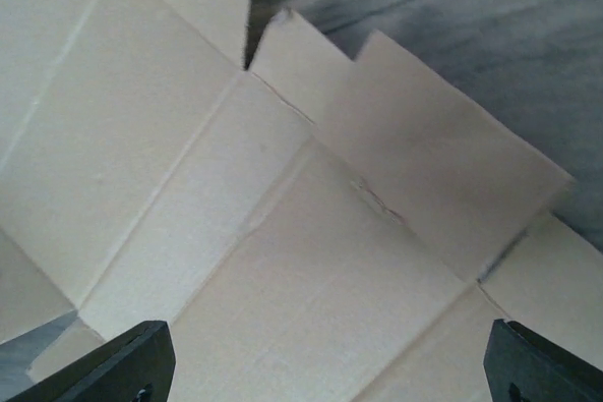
(1) Robot, how far forward along the gripper's axis is the paper box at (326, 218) from your fingertips?
Solution: roughly 9.4 cm
